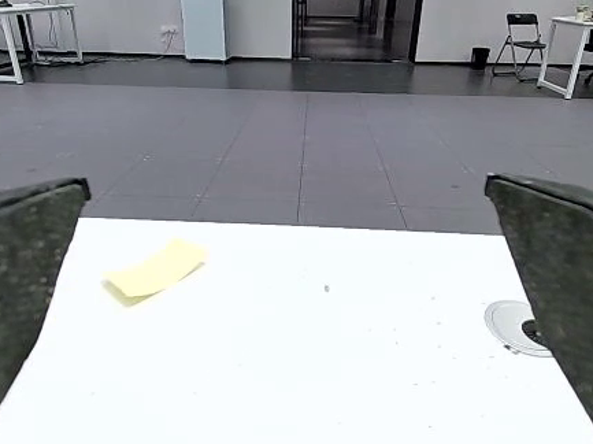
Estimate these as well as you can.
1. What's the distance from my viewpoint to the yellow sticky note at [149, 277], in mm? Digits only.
388
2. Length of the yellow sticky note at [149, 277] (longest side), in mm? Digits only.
84
